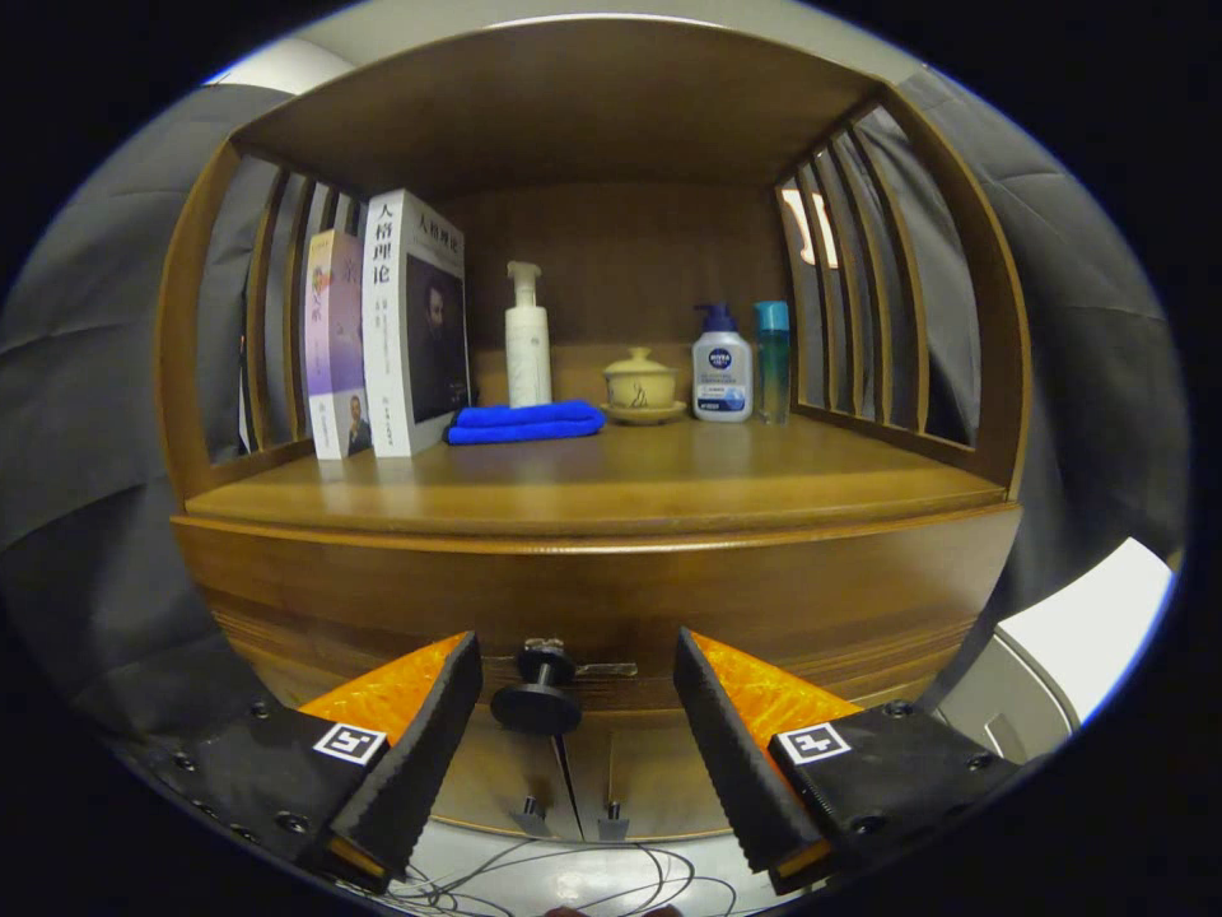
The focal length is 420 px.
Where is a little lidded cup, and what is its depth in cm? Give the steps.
Position in the image: (640, 382)
Opposite edges: (606, 387), (678, 384)
Span in pixels = √((678 - 606)² + (387 - 384)²) = 72 px
Physical span ≈ 6.7 cm
Distance = focal length · physical span / span in pixels = 420 · 6.7 / 72 = 39.1 cm
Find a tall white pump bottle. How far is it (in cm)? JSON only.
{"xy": [527, 338], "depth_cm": 37.9}
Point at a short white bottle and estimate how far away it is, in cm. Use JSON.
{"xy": [722, 369], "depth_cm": 37.9}
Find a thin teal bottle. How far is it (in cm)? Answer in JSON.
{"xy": [772, 357], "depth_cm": 36.2}
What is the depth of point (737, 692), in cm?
9.5
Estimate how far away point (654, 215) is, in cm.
41.8
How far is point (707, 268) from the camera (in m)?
0.432
